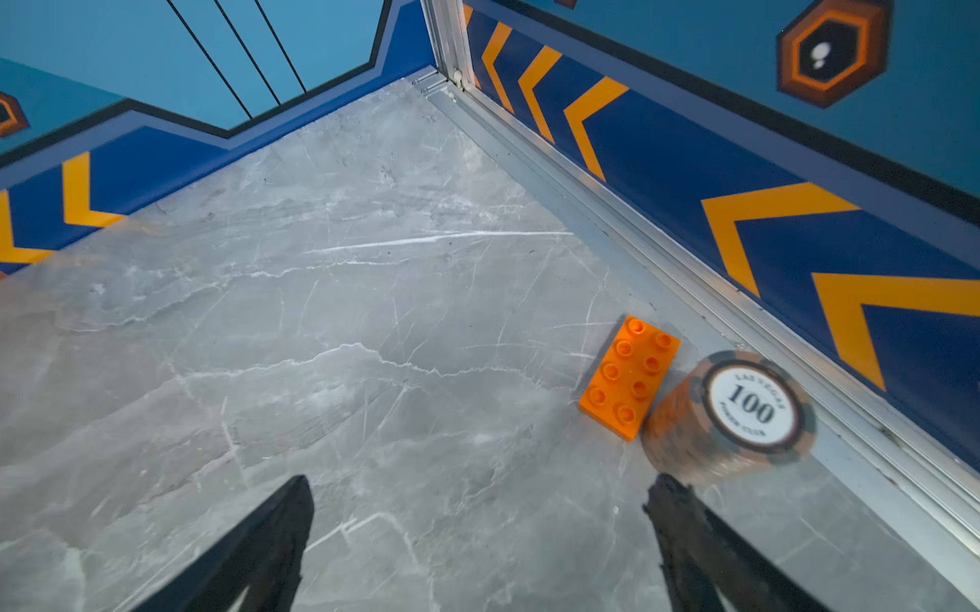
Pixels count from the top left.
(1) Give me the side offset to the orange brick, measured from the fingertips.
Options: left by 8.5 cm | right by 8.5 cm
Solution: right by 8.5 cm
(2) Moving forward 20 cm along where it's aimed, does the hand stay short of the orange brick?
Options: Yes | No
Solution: No
